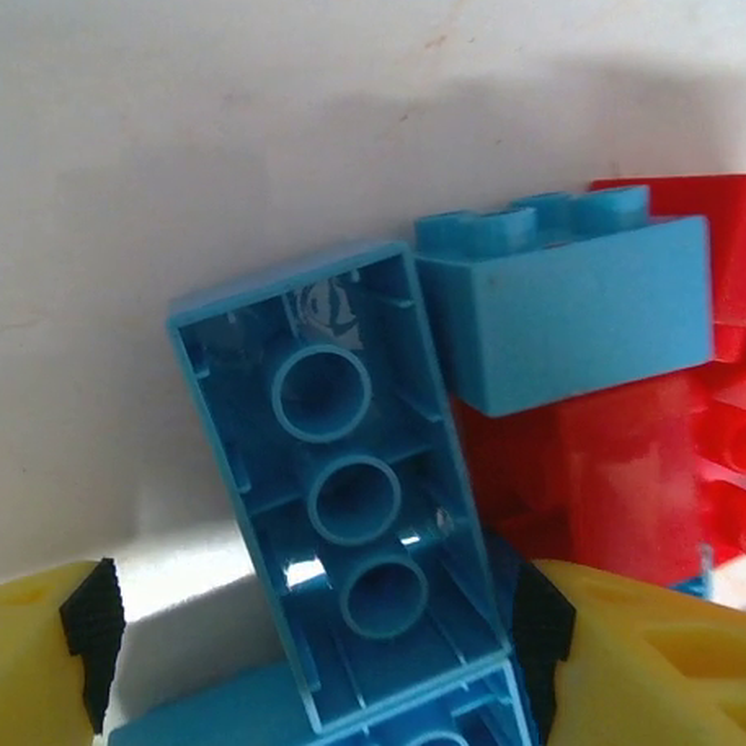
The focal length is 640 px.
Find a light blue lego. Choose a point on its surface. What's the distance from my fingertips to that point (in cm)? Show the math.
Where the fingertips would meet: at (315, 592), depth ≈ 9.4 cm
Light blue lego: at (562, 296), depth ≈ 7.7 cm
Ahead = object depth - fingertip depth = 7.7 - 9.4 = -1.7 cm
Right of the fingertips ≈ 2.9 cm
Down from the fingertips ≈ -4.2 cm
Total distance = √(ahead² + right² + down²) = √((-1.7)² + 2.9² + (-4.2)²) = 5.4 cm
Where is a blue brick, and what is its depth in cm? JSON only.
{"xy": [250, 712], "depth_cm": 10.1}
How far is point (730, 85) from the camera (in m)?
0.110
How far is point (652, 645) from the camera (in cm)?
6.7
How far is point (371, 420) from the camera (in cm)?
9.1
